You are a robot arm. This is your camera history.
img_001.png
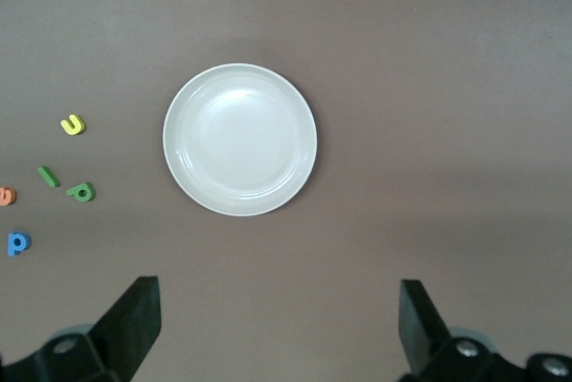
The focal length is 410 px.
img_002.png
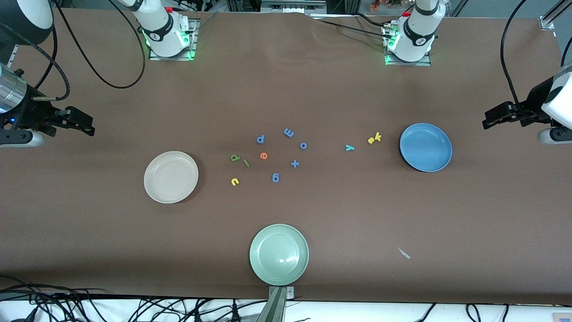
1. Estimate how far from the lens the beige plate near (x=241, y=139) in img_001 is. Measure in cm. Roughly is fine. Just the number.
54
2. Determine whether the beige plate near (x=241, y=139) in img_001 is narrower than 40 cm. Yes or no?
Yes.
